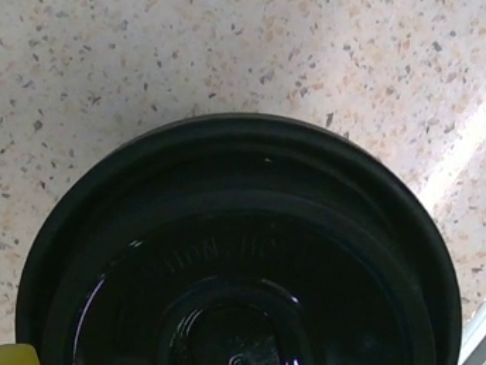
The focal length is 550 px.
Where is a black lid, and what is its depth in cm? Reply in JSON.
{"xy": [240, 317], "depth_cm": 10.1}
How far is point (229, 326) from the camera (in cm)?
10.1
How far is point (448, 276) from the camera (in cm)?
10.7
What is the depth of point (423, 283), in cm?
10.7
